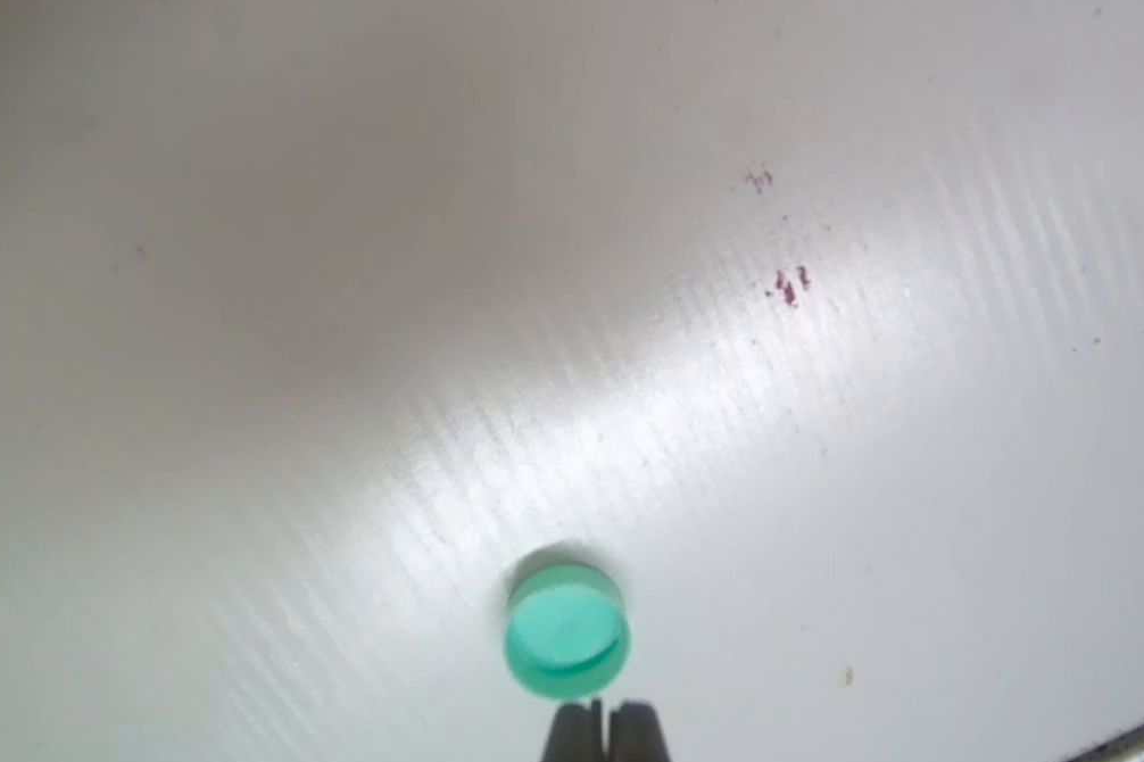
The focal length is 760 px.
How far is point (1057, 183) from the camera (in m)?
0.145
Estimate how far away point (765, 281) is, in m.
0.145
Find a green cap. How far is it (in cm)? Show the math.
Pixel: (568, 639)
Edge pixels: (506, 631), (628, 631)
Span in pixels = 628 − 506 = 122 px
Actual span ≈ 2.5 cm
Distance from the camera = focal length × actual span / span in pixels = 760 × 2.5 / 122 = 15.6 cm
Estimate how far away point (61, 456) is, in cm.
14.3
